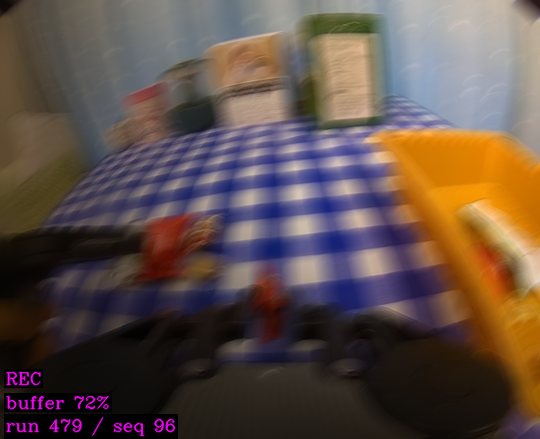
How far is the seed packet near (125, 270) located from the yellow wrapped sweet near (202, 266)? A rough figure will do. around 3 in
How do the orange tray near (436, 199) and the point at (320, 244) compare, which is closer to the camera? the orange tray near (436, 199)
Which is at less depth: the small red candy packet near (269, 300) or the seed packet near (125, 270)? the small red candy packet
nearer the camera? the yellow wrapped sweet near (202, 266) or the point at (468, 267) the point at (468, 267)
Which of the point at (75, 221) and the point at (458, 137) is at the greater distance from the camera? the point at (75, 221)
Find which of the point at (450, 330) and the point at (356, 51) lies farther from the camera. the point at (356, 51)
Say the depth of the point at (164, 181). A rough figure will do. around 14 in
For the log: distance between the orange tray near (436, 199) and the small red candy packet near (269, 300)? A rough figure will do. around 5 in
